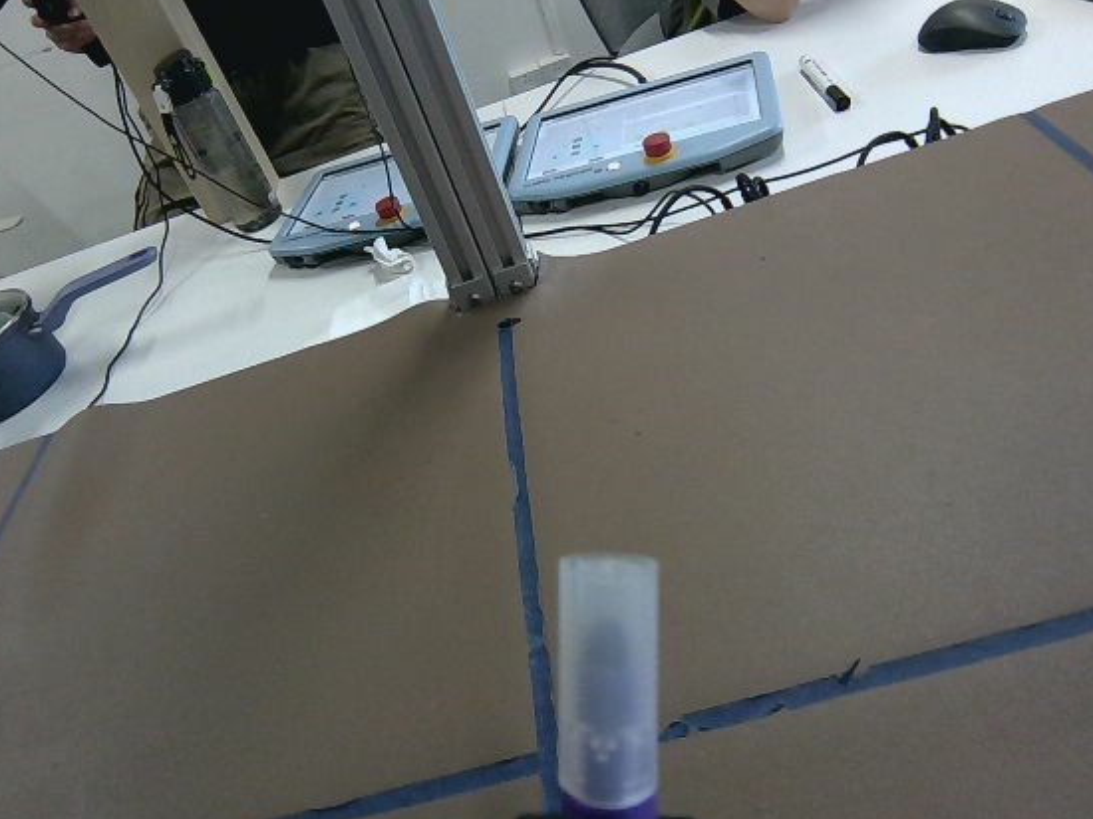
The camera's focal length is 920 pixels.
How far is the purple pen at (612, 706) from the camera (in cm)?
13.7
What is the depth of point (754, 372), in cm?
54.4
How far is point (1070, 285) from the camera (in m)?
0.51
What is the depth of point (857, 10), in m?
1.17
